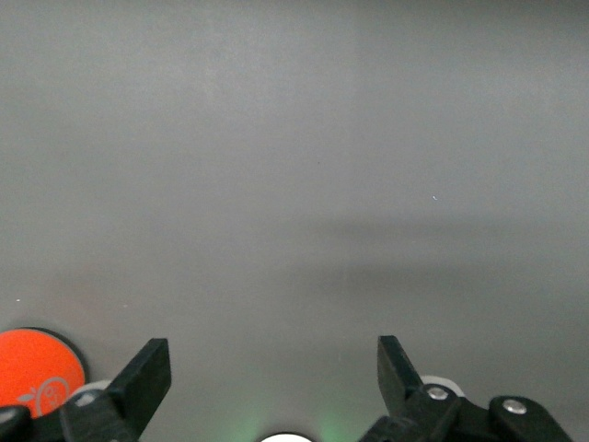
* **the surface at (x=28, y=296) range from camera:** 0.606m.
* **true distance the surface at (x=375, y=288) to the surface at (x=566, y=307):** 0.336m.
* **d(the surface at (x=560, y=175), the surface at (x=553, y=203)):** 0.046m.
